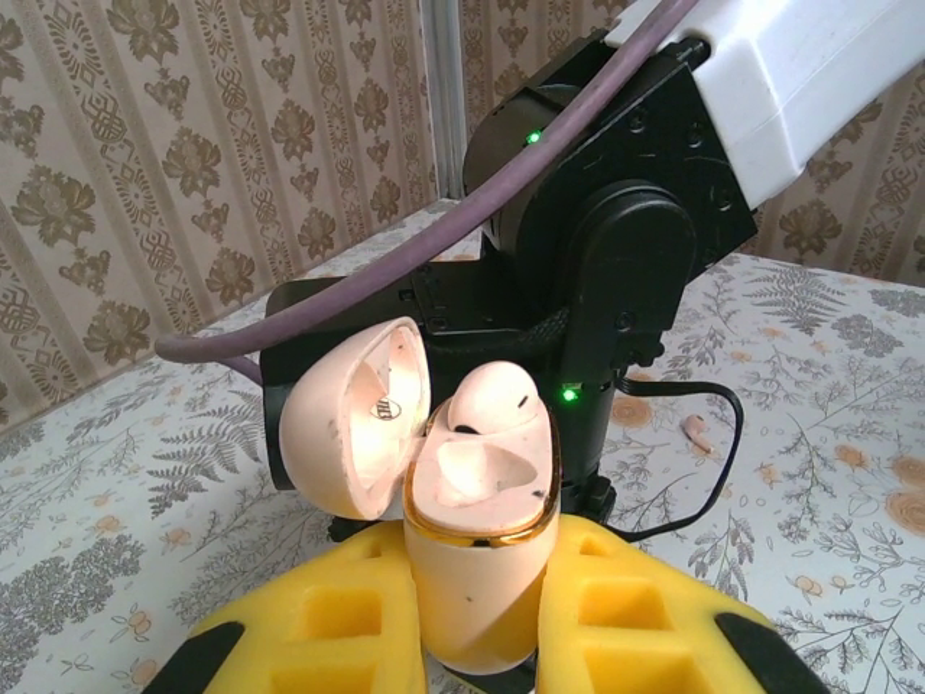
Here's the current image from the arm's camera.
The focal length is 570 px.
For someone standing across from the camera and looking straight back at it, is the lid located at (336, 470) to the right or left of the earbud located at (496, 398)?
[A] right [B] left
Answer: A
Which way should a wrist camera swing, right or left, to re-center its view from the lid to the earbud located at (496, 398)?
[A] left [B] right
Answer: B
